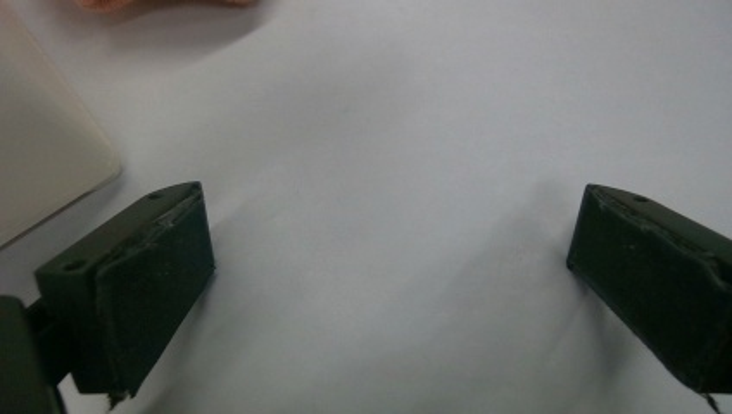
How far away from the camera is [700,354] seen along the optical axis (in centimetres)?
6.1

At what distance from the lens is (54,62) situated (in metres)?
0.120

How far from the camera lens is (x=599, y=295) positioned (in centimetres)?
8.2

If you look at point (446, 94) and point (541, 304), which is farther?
point (446, 94)

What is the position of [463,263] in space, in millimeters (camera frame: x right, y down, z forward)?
(25, 15, 98)

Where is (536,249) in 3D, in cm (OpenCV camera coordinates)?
(4.5, 1.1, 10.0)

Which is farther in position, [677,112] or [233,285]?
[677,112]

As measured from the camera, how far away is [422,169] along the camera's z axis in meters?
0.109

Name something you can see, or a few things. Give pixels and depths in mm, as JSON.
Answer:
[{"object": "white open-topped cardboard box", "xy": [40, 163], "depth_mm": 84}]

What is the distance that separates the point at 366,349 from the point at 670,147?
0.363 feet

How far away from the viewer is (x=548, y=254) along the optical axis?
3.92 inches

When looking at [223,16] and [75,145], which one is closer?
[75,145]

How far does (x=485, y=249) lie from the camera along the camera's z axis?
0.327ft

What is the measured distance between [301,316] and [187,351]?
2.7 cm

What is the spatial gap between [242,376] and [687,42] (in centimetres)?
17.8

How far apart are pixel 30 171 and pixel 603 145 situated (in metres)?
0.152

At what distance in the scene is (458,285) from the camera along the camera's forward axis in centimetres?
9.6

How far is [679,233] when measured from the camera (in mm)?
64
